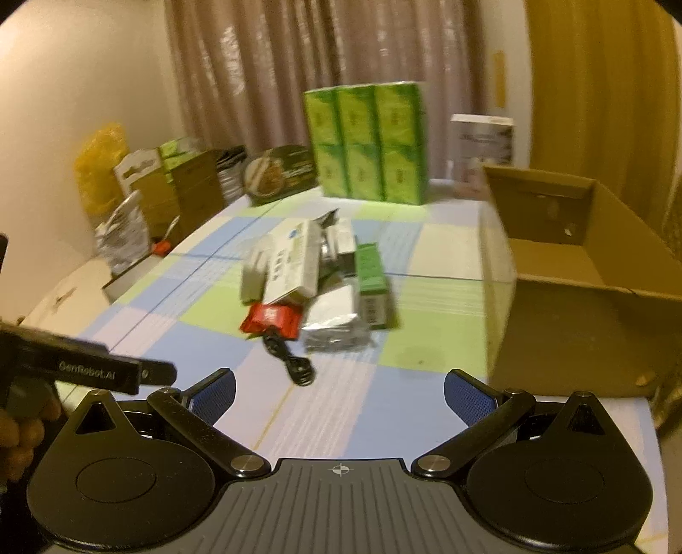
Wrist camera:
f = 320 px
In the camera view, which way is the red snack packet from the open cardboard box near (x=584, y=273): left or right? left
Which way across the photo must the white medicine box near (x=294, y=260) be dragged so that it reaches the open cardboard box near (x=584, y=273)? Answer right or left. right
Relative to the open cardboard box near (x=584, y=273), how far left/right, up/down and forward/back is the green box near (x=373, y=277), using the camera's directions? 0.342 meters to the left; 0.016 meters down; 0.044 meters back
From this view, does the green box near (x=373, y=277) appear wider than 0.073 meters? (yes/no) no
